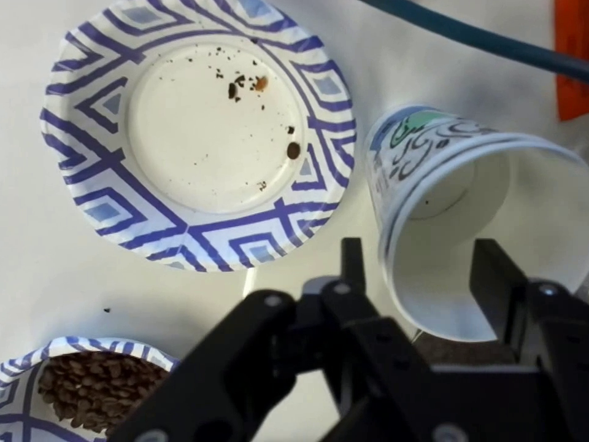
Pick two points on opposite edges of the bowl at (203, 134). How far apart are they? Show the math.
True span ~ 15.0 cm
Edges: (43, 135), (356, 135)
Span in the image = 356 - 43 = 313 px
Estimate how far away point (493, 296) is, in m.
0.146
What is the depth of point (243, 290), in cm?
31.6
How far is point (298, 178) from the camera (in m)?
0.269
